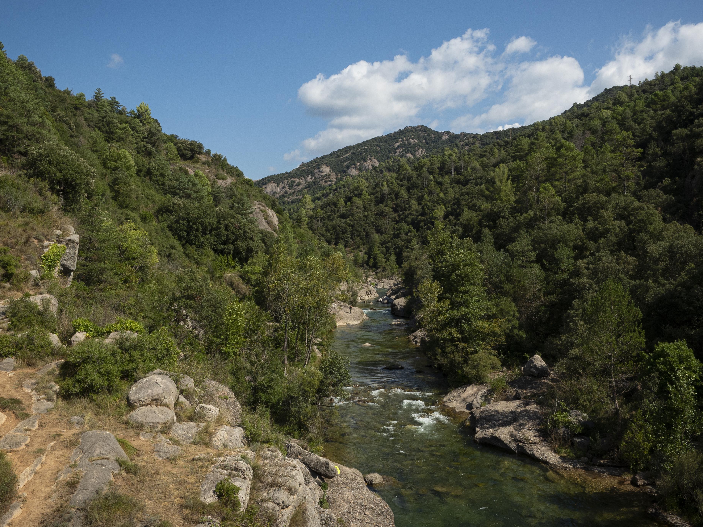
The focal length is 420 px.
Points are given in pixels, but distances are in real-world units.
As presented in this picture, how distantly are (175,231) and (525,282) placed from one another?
142 ft

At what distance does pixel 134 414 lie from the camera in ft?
53.4

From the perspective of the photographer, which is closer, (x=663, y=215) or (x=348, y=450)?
(x=348, y=450)

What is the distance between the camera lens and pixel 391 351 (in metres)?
52.7

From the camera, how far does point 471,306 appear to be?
136 ft

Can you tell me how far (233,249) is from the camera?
56823 mm

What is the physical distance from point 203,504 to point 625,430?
23944 mm

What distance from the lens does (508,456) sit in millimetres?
26559

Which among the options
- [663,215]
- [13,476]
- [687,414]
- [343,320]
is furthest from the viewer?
[343,320]

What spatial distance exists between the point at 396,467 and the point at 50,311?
1946 centimetres

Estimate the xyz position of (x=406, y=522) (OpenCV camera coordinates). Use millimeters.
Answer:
(2538, 11750, 19753)

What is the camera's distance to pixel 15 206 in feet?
87.1

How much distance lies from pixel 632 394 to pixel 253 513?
85.0ft

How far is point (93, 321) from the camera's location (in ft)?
73.5

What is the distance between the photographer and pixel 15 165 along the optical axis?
3224 centimetres

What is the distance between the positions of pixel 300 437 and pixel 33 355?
46.0 feet

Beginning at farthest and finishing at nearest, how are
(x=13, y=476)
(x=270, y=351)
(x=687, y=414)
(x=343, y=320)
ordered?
(x=343, y=320) > (x=270, y=351) > (x=687, y=414) > (x=13, y=476)

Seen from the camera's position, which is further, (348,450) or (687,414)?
(348,450)

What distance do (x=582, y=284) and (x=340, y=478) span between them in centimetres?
2924

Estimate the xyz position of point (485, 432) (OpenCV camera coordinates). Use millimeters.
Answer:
(9003, 11241, 28330)

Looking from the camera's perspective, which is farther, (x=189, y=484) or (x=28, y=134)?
(x=28, y=134)

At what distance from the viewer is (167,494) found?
12.9m

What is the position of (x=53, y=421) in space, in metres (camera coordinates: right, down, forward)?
(-9.89, 5.25, 15.06)
